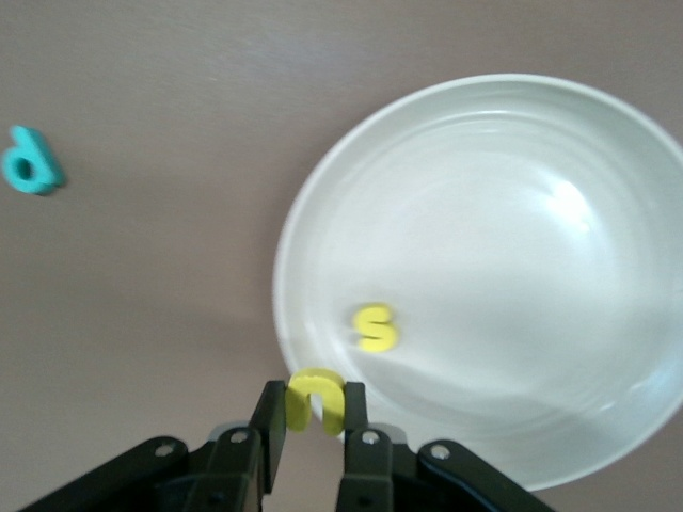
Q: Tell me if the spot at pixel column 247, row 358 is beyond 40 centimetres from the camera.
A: No
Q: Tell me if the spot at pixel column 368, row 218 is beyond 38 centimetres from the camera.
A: No
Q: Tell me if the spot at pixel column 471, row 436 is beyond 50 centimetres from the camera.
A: No
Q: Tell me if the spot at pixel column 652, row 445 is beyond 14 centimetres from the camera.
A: Yes
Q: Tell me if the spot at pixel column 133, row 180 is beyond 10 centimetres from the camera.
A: Yes
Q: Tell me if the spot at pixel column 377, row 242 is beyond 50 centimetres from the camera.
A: No
